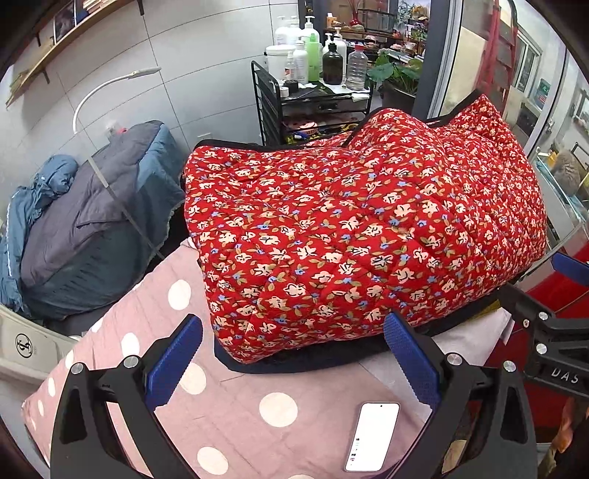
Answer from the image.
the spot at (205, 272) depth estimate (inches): 8.5
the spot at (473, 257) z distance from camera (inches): 7.2
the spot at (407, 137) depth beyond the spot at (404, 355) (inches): 4.8
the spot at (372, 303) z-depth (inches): 7.4
